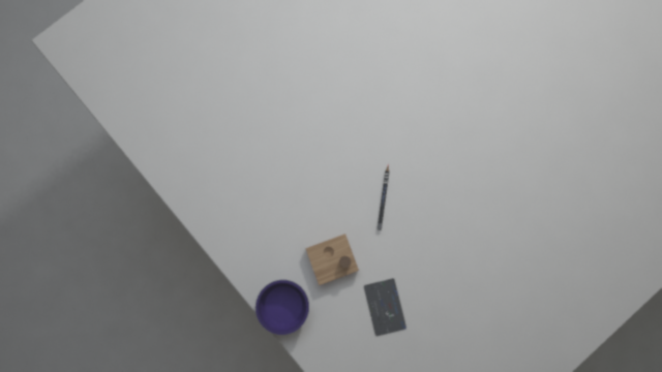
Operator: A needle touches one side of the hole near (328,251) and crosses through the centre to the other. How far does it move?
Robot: ~0.018 m.
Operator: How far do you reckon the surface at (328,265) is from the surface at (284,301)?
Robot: ~0.094 m.
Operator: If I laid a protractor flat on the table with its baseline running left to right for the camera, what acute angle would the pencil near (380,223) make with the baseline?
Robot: ~82°.
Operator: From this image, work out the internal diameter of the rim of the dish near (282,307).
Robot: ~0.077 m.
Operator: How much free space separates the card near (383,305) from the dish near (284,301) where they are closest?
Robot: ~0.095 m.
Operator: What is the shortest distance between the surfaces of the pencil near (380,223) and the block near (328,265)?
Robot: ~0.053 m.
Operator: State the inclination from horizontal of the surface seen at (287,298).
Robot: ~0°.
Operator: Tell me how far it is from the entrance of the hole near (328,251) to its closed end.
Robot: ~0.007 m.
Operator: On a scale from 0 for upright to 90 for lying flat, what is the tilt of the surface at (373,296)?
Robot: ~90°.
